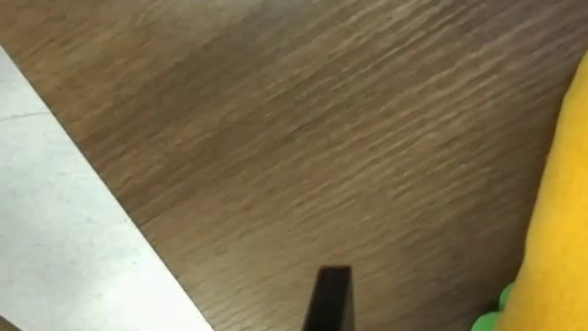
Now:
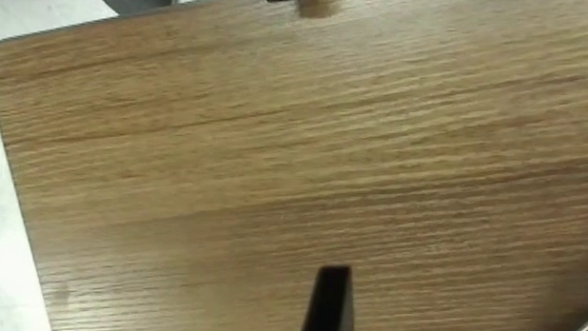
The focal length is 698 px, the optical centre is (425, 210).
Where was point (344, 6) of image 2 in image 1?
out of view
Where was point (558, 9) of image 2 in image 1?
out of view
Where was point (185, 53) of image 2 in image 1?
out of view
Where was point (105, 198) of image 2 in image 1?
[160, 25]
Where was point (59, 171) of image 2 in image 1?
[69, 13]
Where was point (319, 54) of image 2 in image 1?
out of view
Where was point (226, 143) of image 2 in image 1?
out of view
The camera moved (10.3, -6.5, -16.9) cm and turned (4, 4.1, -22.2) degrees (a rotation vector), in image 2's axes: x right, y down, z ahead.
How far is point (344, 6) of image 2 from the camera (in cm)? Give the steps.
Same point in image 1: out of view, so can't triangulate
Depth by eye ≈ 34.4 cm
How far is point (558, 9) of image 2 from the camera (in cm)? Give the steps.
Same point in image 1: out of view, so can't triangulate
Depth by eye ≈ 33.1 cm
